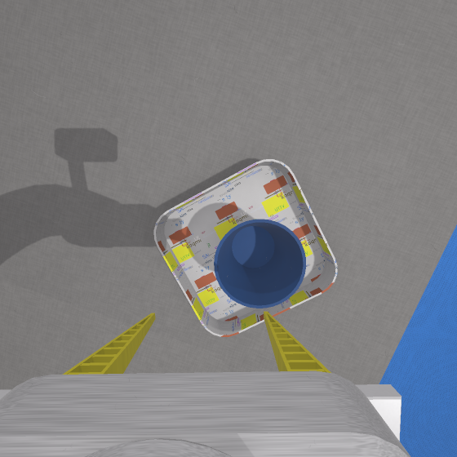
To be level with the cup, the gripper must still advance 148 millimeters.
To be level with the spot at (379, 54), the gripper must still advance 138 millimeters.
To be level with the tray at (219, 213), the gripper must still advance 150 millimeters.
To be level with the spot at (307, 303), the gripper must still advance 156 millimeters.
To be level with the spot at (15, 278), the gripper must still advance 165 millimeters.
